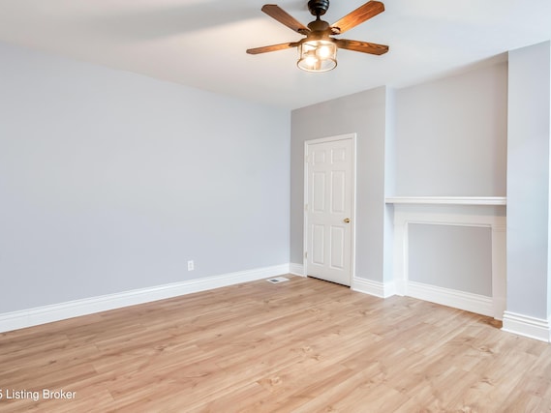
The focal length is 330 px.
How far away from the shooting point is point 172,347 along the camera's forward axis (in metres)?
2.68

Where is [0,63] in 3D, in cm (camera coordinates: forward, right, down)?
(291, -241, -125)

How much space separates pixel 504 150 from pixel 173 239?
12.0 feet

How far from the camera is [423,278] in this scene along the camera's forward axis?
3.91 meters

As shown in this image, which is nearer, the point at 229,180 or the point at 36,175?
the point at 36,175

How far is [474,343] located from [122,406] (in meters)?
2.68

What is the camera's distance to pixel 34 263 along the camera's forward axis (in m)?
3.07

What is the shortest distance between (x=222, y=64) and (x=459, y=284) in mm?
3430

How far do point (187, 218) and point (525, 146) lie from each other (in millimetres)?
3552

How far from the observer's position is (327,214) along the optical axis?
466 centimetres

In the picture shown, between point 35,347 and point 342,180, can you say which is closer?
point 35,347

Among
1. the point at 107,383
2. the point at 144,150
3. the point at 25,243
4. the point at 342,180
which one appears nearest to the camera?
the point at 107,383

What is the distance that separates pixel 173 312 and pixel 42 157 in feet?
6.45

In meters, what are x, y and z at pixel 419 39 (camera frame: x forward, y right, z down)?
(2.77, 1.21, -1.40)

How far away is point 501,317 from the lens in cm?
325

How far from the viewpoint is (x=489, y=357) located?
2516mm

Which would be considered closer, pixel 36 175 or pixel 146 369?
pixel 146 369

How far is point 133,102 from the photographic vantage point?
364 centimetres

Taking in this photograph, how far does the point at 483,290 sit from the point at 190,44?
147 inches

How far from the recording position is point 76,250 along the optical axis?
328cm

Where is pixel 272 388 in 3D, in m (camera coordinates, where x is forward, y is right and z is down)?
(2.11, -0.02, 1.16)

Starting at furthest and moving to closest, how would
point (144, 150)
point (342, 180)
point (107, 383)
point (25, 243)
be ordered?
point (342, 180) > point (144, 150) > point (25, 243) > point (107, 383)

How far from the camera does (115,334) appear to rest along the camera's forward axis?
292 centimetres
